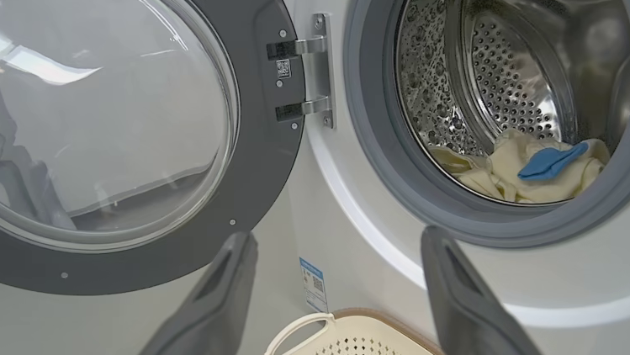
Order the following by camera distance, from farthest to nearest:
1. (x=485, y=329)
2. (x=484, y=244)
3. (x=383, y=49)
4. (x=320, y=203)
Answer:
(x=320, y=203)
(x=383, y=49)
(x=484, y=244)
(x=485, y=329)

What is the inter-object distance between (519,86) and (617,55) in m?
0.15

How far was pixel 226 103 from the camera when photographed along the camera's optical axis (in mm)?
494

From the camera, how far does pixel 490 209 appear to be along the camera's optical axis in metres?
0.46

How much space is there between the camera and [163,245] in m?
0.53

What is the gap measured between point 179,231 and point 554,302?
0.44 meters

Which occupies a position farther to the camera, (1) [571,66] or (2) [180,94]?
(1) [571,66]

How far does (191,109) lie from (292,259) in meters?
0.58

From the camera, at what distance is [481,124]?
2.505ft

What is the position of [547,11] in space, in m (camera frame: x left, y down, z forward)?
(-0.367, -0.262, 0.657)

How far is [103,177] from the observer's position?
0.46 meters

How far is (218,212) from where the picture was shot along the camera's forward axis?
0.54m

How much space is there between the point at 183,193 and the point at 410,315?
336mm

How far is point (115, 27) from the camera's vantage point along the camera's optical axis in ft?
1.34

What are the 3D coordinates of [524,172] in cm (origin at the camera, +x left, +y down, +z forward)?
(-26.7, -0.6, 51.7)

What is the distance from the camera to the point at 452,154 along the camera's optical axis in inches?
24.57

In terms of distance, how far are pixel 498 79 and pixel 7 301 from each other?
1.16 m

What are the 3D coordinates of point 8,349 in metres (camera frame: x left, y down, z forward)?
(0.614, 0.344, 0.821)

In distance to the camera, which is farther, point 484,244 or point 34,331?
point 34,331

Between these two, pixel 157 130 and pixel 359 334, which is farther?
pixel 359 334

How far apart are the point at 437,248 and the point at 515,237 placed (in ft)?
1.16

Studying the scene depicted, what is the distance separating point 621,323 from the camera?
0.32m

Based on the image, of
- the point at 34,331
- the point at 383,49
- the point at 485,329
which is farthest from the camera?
the point at 34,331
